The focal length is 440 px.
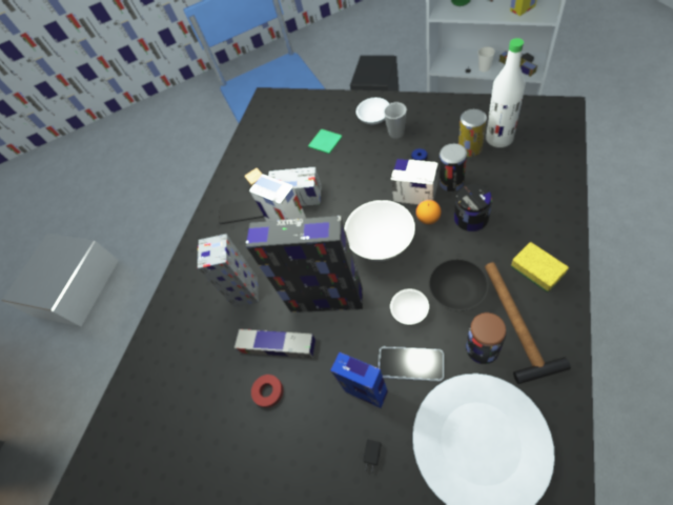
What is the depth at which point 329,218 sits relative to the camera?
2.710ft

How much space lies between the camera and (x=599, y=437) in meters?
1.528

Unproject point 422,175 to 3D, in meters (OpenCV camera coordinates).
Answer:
(0.221, -0.199, 1.117)

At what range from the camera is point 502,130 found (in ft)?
3.892

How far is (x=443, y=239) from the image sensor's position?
44.01 inches

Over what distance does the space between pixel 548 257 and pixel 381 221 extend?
0.417 m

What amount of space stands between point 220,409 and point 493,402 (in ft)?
1.961

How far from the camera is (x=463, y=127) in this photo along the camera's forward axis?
45.76 inches

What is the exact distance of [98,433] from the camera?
1023 millimetres

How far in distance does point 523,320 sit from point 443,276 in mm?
204

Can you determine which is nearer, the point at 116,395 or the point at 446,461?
the point at 446,461

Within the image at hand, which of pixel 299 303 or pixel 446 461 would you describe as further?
pixel 299 303

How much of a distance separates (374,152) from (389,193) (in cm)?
16.7

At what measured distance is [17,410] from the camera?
6.609ft

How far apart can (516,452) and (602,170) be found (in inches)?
68.95

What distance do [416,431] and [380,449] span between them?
0.083 m

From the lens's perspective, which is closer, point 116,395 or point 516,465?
point 516,465

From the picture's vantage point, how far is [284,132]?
1.436 m

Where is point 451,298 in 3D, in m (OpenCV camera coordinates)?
(0.273, 0.107, 1.027)

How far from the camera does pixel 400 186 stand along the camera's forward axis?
1146 millimetres

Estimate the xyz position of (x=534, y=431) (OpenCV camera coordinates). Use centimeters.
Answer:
(38.8, 35.0, 84.5)
